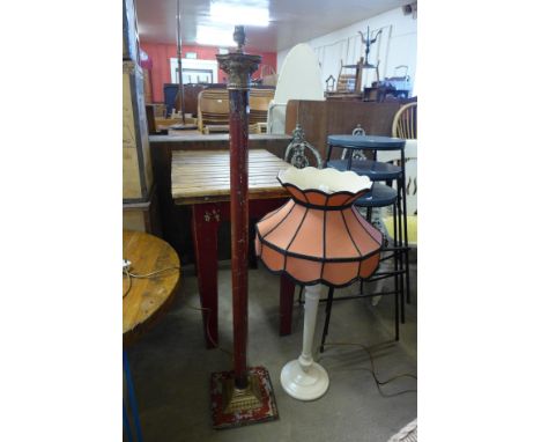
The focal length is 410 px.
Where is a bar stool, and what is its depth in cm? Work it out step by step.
Position in the image: (377, 175)
Edges: (357, 135), (409, 301)
Size in pixels = sqrt((409 - 357)^2 + (301 - 135)^2) = 174 px
Physical size: about 76.7 cm
Depth = focal length * physical size / size in pixels = 410 * 76.7 / 174 = 180.7 cm
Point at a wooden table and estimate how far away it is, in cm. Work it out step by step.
Position in the image: (215, 210)
Edges: (213, 346), (217, 152)
Size in pixels = sqrt((217 - 213)^2 + (346 - 152)^2) = 194 px
Physical size: about 84.1 cm
Depth = focal length * physical size / size in pixels = 410 * 84.1 / 194 = 177.7 cm
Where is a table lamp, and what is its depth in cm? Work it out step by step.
Position in the image: (318, 252)
Edges: (302, 398), (325, 169)
Size in pixels = sqrt((325 - 302)^2 + (398 - 169)^2) = 230 px
Physical size: about 71.8 cm
Depth = focal length * physical size / size in pixels = 410 * 71.8 / 230 = 128.0 cm
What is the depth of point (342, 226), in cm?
127.5
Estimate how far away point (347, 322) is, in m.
2.225
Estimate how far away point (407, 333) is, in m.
2.144
